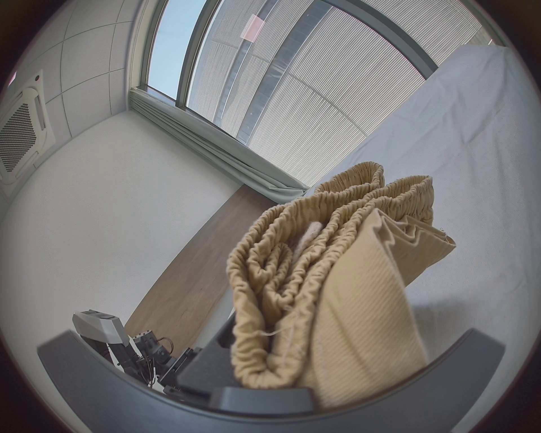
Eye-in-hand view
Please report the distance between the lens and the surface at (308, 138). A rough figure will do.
1.02 metres
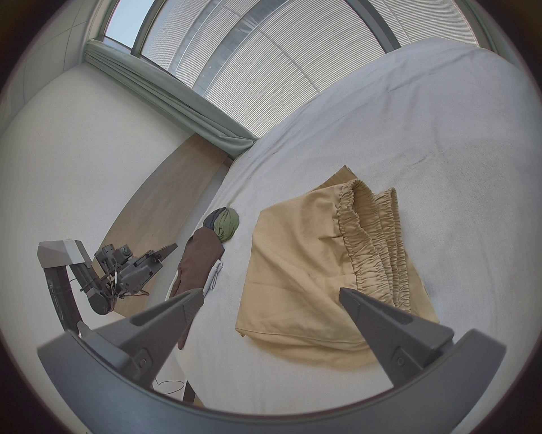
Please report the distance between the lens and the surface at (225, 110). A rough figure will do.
1.06 metres
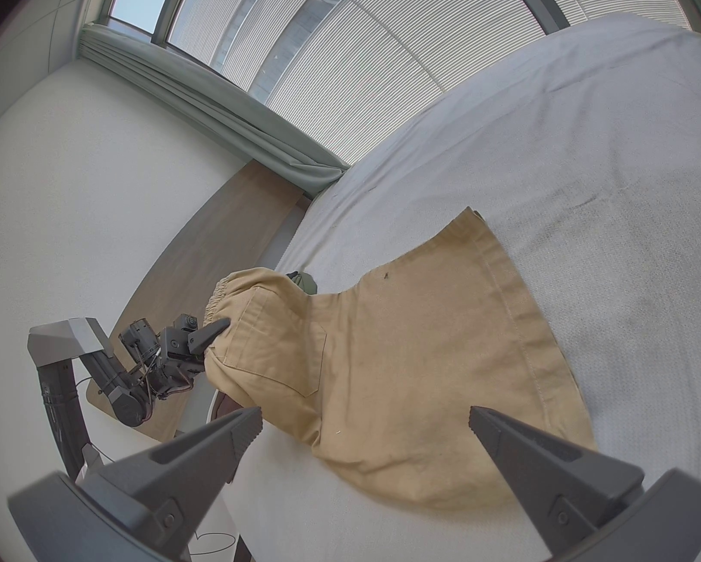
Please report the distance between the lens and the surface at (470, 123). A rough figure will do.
0.39 metres
